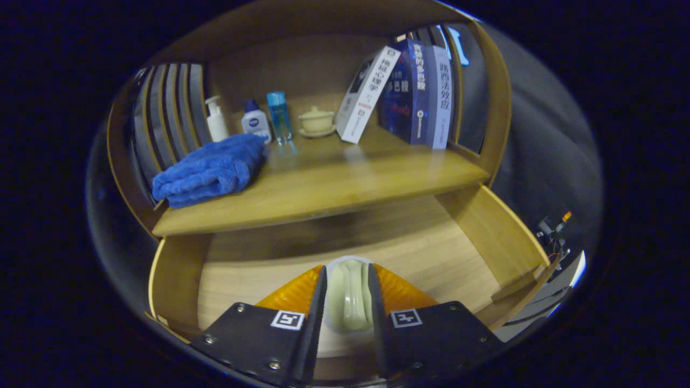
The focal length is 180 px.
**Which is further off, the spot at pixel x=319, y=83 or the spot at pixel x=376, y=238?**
the spot at pixel x=319, y=83

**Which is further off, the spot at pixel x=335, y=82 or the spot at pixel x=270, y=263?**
the spot at pixel x=335, y=82

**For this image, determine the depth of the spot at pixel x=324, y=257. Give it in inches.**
10.3 inches

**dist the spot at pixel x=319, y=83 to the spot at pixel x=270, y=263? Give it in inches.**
18.8 inches

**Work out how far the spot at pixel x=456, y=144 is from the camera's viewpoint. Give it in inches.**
10.6 inches

